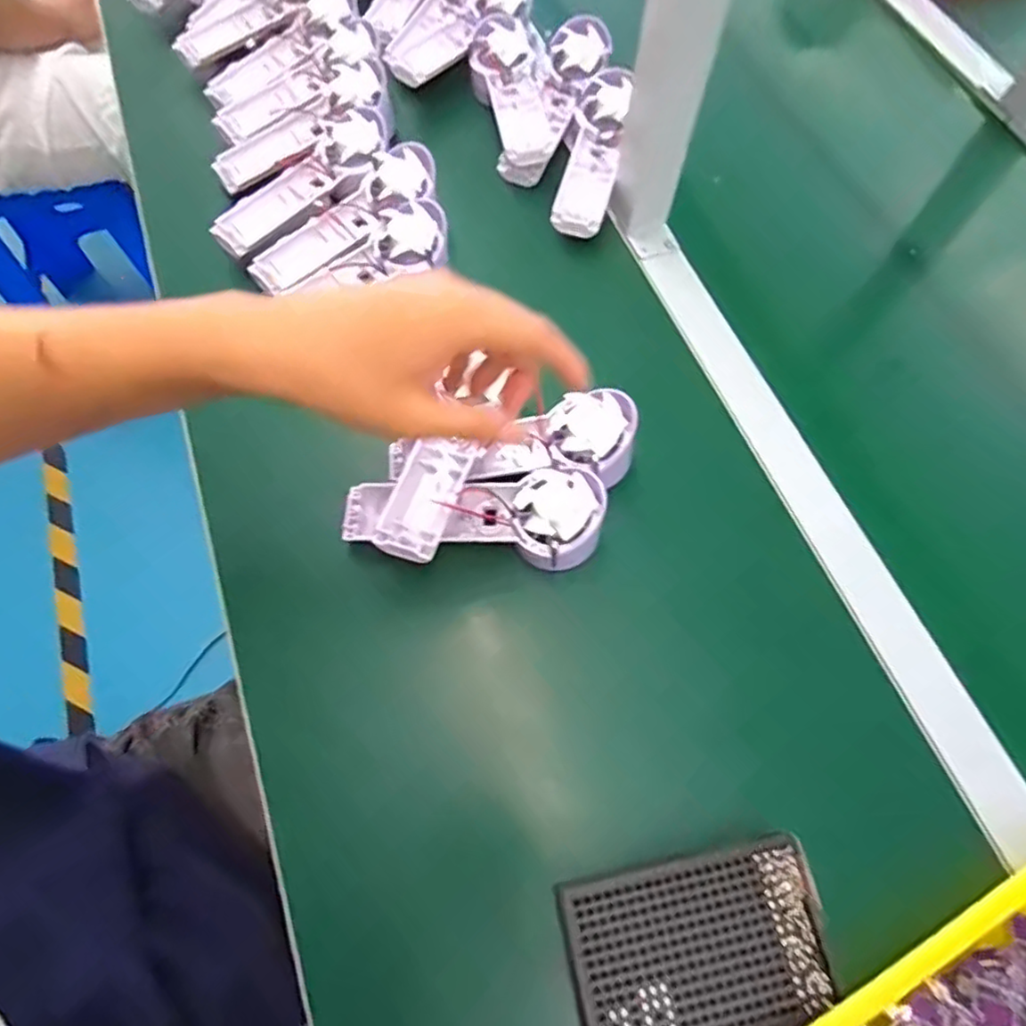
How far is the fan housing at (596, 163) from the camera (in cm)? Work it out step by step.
Endpoints: (610, 67), (575, 238)
Real span ≈ 15.8 cm
Span in pixels = √((610 − 575)² + (238 − 67)²) = 175 px
Focal length ≈ 630 px
Distance = focal length × real span / span in pixels = 630 × 15.8 / 175 = 56.9 cm
